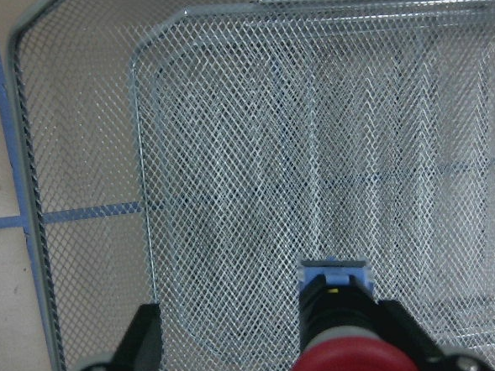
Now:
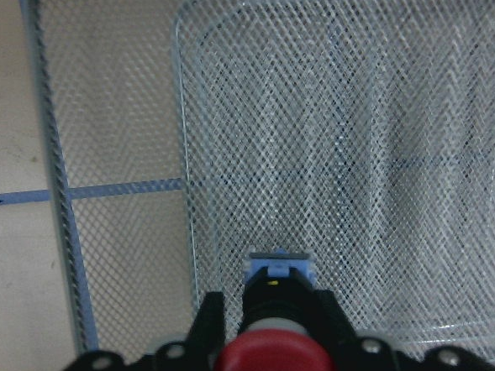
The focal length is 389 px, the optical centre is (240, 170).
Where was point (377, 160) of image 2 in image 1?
[315, 177]
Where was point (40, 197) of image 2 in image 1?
[3, 224]
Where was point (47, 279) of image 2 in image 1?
[10, 305]
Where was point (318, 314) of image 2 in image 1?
on the gripper
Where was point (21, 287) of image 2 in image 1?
out of view
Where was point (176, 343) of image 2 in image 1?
on the gripper
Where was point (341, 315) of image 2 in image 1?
on the gripper
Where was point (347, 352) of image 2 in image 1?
on the gripper
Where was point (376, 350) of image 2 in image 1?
on the gripper
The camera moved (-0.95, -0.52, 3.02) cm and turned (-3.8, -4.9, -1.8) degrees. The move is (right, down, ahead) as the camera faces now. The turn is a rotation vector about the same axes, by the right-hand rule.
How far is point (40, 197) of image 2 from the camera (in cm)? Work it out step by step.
In image 1: (3, 224)
Lens distortion: small
With the camera's turn undone = (3, 224) rotated by (3.8, 4.9, 1.8) degrees = (47, 189)
Shift in y = 189 − 197 = -8 px, too small to triangulate
Depth ≈ 33.3 cm
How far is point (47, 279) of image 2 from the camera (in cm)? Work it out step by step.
In image 1: (10, 305)
Lens distortion: small
With the camera's turn undone = (10, 305) rotated by (3.8, 4.9, 1.8) degrees = (53, 265)
Shift in y = 265 − 279 = -14 px
Pixels from centre = 265 − 170 = 95 px
Depth = (focal length × move down − pixels from centre × move ahead) ÷ shift = (389 × (-0.52) − 95 × 3.02) ÷ (-14) = (-202.28 − 286.9) ÷ (-14) = -489.18 ÷ (-14) = 34.9 cm
